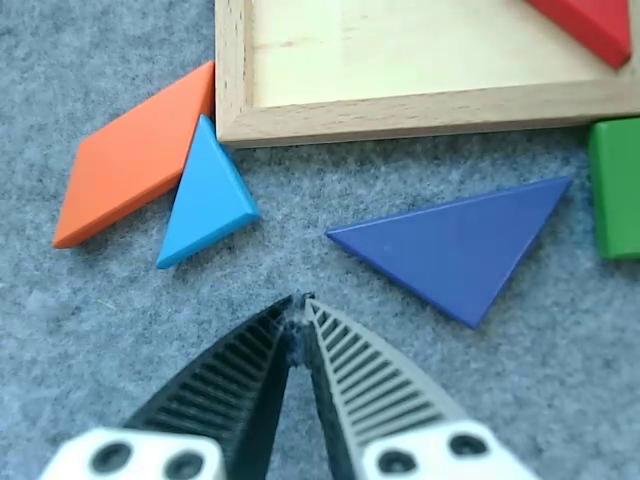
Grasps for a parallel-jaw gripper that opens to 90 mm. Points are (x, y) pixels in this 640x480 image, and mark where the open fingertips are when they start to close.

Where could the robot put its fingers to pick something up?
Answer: [[431, 166], [477, 364]]

